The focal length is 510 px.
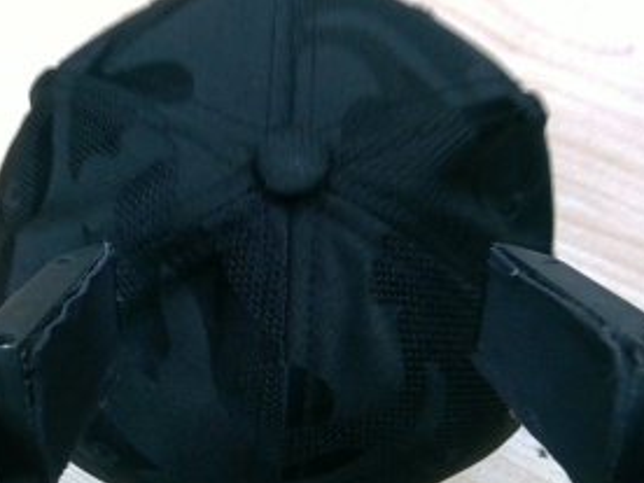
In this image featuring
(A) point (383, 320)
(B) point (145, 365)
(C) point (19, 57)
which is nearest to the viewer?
(B) point (145, 365)

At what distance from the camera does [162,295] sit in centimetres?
10.4

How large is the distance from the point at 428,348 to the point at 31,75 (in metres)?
0.24

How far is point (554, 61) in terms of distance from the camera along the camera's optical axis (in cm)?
28.3

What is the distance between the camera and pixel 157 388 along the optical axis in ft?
0.35

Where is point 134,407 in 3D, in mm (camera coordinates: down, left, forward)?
(36, 40, 105)

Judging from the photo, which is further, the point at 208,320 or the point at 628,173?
the point at 628,173

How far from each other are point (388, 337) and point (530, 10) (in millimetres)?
240

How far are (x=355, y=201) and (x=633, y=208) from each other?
0.20 meters

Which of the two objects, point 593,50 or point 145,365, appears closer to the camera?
point 145,365

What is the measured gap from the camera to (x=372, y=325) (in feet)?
0.41

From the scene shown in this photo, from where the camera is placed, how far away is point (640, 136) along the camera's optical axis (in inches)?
10.84

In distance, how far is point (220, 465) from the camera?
0.12 meters

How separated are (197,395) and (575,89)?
25.3 centimetres

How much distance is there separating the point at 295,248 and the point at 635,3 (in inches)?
11.10

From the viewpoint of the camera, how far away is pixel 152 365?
0.10 meters

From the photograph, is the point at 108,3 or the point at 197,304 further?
the point at 108,3

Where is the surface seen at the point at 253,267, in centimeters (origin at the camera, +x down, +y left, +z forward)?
(0.6, 1.7, 11.9)

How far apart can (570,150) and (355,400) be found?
0.20 m

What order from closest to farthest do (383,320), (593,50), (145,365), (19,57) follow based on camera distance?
(145,365) < (383,320) < (19,57) < (593,50)

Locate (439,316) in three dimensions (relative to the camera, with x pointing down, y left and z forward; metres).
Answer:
(0.016, -0.025, 0.113)

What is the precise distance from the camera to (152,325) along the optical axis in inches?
4.07

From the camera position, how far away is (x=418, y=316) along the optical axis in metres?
0.12
